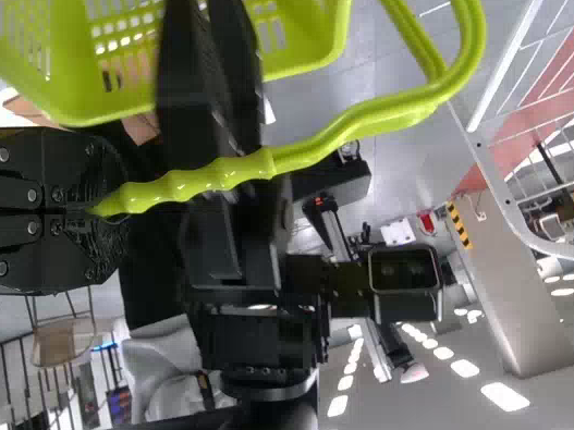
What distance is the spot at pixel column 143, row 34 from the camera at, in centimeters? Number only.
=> 35
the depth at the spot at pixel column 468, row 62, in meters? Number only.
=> 0.17
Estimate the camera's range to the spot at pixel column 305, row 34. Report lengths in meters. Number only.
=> 0.34
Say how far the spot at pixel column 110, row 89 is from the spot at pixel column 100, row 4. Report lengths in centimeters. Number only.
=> 7
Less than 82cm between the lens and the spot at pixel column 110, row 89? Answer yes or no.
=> Yes
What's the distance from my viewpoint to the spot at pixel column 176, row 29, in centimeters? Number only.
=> 17
